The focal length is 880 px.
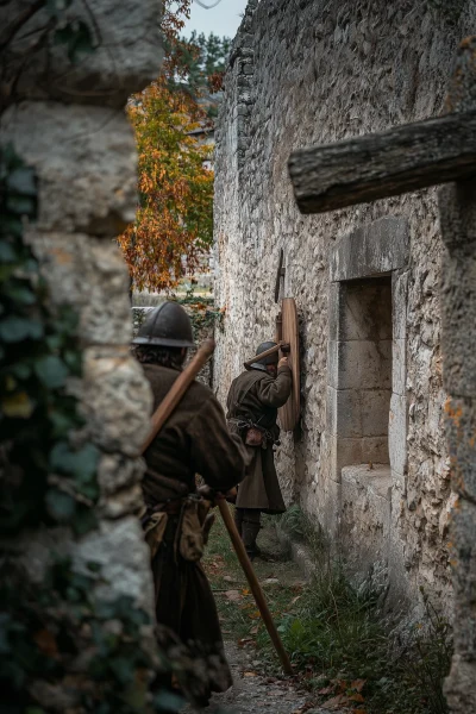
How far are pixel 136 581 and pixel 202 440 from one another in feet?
5.40

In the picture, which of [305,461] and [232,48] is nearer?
[305,461]

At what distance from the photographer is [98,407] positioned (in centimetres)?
195

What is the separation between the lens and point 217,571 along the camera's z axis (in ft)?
21.7

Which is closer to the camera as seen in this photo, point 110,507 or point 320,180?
point 110,507

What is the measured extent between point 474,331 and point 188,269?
47.2 ft

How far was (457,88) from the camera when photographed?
114 inches

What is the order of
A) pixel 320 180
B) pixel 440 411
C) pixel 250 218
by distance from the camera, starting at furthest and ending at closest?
pixel 250 218 > pixel 440 411 > pixel 320 180

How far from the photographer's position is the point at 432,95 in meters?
4.50

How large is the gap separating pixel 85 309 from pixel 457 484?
1587 mm

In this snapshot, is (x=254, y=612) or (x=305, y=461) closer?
(x=254, y=612)

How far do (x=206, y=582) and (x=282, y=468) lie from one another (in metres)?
4.56

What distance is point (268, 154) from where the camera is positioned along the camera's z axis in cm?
930

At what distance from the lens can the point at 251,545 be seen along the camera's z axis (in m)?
7.12

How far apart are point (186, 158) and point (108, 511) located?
14951 millimetres

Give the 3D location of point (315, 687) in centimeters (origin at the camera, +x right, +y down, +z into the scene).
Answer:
(39, 167, 446)

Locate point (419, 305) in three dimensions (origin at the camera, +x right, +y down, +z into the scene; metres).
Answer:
(0.95, -0.27, 4.64)

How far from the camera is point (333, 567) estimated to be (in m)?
5.73

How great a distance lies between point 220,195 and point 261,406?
6.61 meters

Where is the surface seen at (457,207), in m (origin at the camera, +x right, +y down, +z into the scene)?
(0.73, -0.49, 2.93)

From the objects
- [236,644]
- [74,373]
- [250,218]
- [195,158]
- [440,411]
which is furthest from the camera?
[195,158]

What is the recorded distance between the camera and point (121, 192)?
78.9 inches

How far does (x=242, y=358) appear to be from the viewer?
34.9 feet
